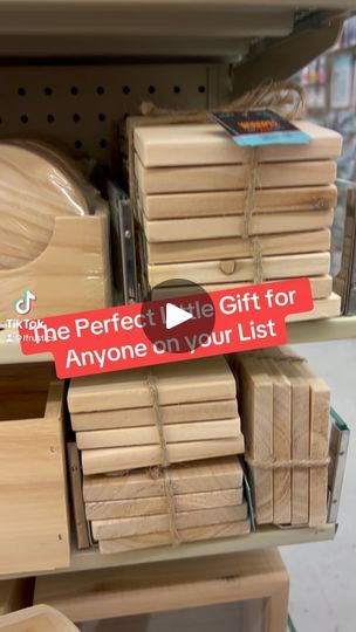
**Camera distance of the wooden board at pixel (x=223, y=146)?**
61.8 centimetres

